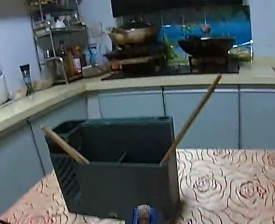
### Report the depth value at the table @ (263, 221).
Its depth is about 35.7 centimeters.

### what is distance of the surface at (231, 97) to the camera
That's 113.9 centimeters.

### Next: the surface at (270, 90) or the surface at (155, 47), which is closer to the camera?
The surface at (270, 90).

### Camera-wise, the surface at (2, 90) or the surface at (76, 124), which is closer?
That would be the surface at (76, 124).

